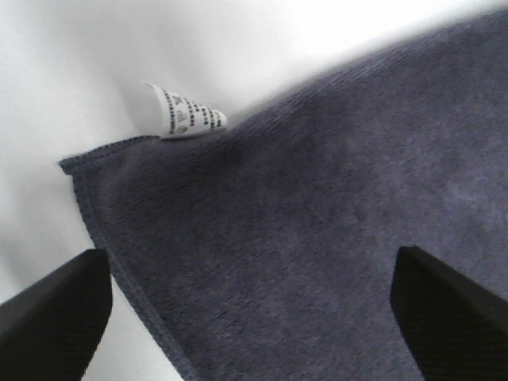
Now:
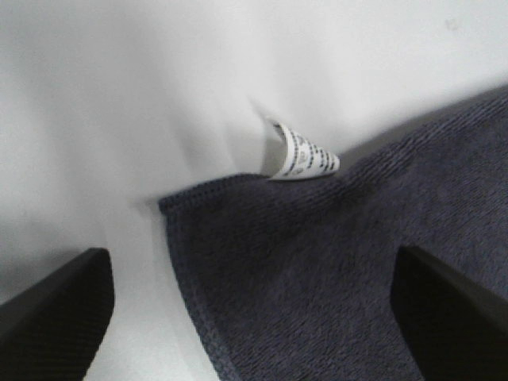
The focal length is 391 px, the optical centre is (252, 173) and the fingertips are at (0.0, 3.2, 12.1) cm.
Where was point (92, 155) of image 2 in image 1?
out of view
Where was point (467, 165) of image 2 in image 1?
[377, 116]
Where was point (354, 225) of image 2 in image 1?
[256, 177]
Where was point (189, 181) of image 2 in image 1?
[89, 144]
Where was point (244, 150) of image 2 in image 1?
[141, 113]
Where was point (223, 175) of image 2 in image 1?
[124, 138]
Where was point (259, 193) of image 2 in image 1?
[149, 150]
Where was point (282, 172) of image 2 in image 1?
[166, 131]
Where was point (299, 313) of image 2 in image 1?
[213, 257]
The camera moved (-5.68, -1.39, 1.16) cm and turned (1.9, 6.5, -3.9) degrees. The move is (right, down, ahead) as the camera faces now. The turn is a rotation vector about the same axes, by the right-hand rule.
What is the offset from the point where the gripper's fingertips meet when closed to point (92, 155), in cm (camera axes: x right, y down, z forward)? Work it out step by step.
Match in image 1: out of view, so can't triangulate
Depth ≈ 12.2 cm
Right of the camera = (x - centre x) × depth / focal length = (92 - 252) × 12.2 / 391 = -5.0 cm
Down from the camera = (y - centre y) × depth / focal length = (155 - 173) × 12.2 / 391 = -0.6 cm
Offset = (right, down, depth) - fingertips = (-5.0, -0.6, 12.2) - (0.0, 3.2, 12.1) = (-5.0, -3.8, 0.1) cm
Is that point where the fingertips would close? no
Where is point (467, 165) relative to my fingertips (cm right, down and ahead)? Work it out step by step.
Match in image 1: (377, 116)
Lens distortion: small
With the camera's turn undone = (377, 116) rotated by (-1.9, -6.5, 3.9) degrees = (332, 138)
Disparity in x = 332 - 467 = -135 px
Pixels from centre = 332 - 252 = 80 px
Depth = (focal length × move right - pixels from centre × move ahead) / disparity = (391 × (-5.68) - 80 × 1.16) / (-135) = (-2220.88 - 92.8) / (-135) = -2313.68 / (-135) = 17.1 cm
Right of the camera = (x - centre x) × depth / focal length = (467 - 252) × 17.1 / 391 = 9.4 cm
Down from the camera = (y - centre y) × depth / focal length = (165 - 173) × 17.1 / 391 = -0.3 cm
Offset = (right, down, depth) - fingertips = (9.4, -0.3, 17.1) - (0.0, 3.2, 12.1) = (9.4, -3.5, 5.0) cm
Is that point where the fingertips would close? no
